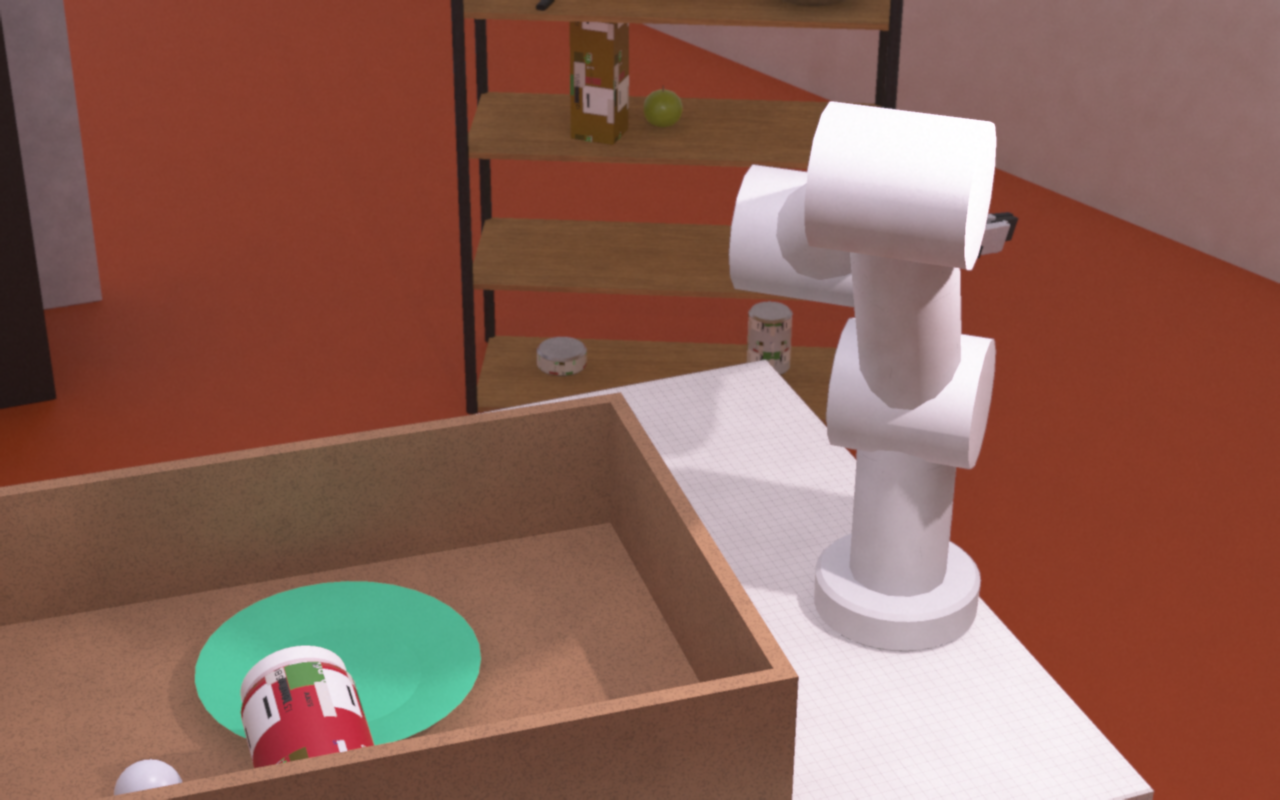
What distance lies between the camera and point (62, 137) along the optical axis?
12.579ft

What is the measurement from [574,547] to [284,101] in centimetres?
319.1

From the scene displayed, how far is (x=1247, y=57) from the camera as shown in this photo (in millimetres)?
3991

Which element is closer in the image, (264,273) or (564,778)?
(564,778)

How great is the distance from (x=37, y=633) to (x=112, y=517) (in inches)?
4.29

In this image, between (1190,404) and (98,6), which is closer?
(1190,404)

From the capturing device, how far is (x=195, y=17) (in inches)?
207.76

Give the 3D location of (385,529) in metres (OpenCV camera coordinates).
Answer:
(-0.206, 0.105, 1.786)

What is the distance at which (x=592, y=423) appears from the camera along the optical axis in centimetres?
179.8

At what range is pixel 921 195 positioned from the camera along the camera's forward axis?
1414 mm

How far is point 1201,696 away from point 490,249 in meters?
1.369

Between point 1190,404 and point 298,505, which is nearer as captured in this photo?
point 298,505

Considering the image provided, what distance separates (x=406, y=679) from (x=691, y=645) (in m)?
0.216

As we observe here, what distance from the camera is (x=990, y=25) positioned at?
443.1 cm

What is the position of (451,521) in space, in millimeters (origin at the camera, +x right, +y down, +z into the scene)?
(-154, 99, 1802)

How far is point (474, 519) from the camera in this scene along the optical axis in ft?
5.931

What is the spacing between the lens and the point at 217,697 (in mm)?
1620
